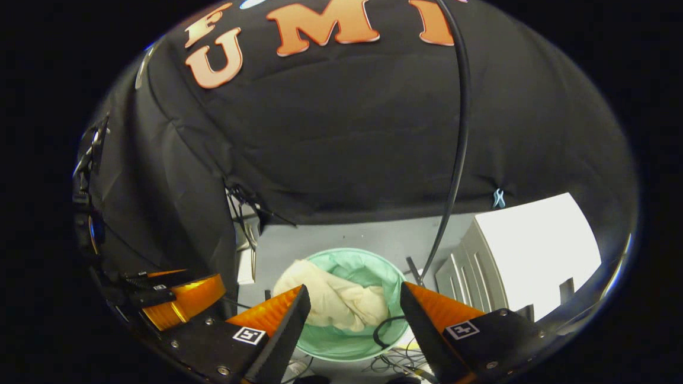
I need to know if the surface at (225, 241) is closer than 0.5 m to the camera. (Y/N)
N.

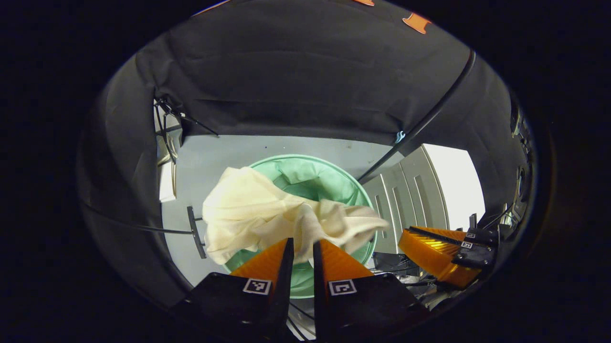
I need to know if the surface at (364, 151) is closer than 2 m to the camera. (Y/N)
Y.

